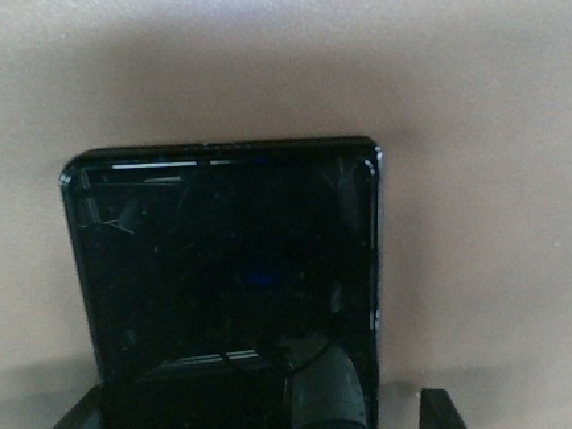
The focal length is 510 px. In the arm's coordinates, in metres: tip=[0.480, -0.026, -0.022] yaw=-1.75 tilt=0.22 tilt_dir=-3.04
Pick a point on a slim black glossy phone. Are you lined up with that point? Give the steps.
Slim black glossy phone: at (227, 258)
Where the gripper would land: (274, 400)
Gap right in the image ≈ -0.009 m
Gap up in the image ≈ 0.061 m
Image right, in the arm's axes = (cos(yaw), sin(yaw)) = (cos(-1.75), sin(-1.75)) = (-0.178, -0.984)
Image up, in the arm's axes = (-sin(yaw), cos(yaw)) = (0.984, -0.178)
Move = gap right × image right + gap up × image up = -0.009 × (-0.178, -0.984) + 0.061 × (0.984, -0.178) = (0.062, -0.002) m
Goal = tip + move = (0.480, -0.026) + (0.062, -0.002) = (0.542, -0.028) m
Length of the move = √(0.062² + (-0.002)²) = 0.062 m
Lined up (within 0.02 m)? 0.062 ≥ 0.02, so no
